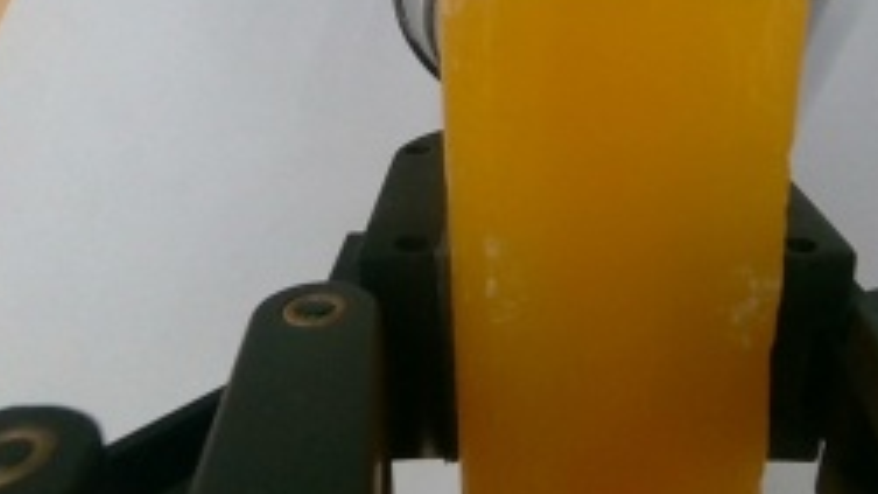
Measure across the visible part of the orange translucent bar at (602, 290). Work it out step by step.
True size: about 3.3 cm
Opposite edges: (452, 290), (778, 290)
Size in the image = 778 - 452 = 326 px
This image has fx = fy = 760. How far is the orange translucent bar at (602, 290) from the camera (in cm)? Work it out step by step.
Distance = focal length * true size / size in the image = 760 * 3.3 / 326 = 7.7 cm
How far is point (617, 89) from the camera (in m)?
0.070
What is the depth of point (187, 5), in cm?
26.3
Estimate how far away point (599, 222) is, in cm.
7.3
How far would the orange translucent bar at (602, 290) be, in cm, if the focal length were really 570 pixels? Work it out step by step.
Distance = focal length * true size / size in the image = 570 * 3.3 / 326 = 5.8 cm
